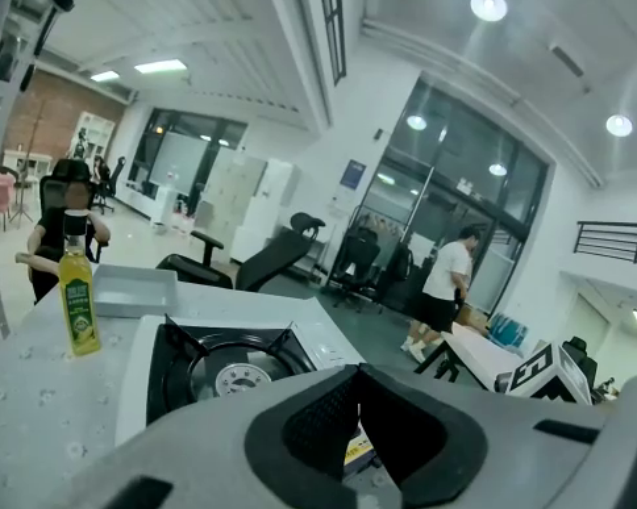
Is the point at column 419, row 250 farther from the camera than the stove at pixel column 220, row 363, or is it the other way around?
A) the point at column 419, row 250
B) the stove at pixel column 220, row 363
A)
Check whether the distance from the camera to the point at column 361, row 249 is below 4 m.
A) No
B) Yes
B)
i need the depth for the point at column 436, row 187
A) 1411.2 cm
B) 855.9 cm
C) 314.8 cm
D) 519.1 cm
C)
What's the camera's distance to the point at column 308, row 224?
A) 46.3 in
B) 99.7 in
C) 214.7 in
A)
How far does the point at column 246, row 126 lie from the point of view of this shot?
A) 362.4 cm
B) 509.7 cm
A)
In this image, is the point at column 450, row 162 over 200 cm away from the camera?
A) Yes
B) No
A)
